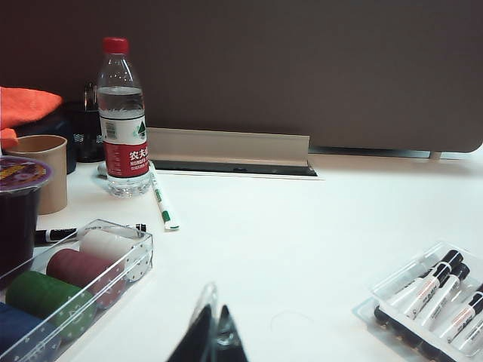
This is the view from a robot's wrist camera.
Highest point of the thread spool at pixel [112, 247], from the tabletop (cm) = 4.1
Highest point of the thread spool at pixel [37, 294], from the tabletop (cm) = 4.0
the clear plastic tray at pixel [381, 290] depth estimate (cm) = 36.2
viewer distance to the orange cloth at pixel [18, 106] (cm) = 55.4
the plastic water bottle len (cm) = 22.3
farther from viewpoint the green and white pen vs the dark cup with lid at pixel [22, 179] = green and white pen
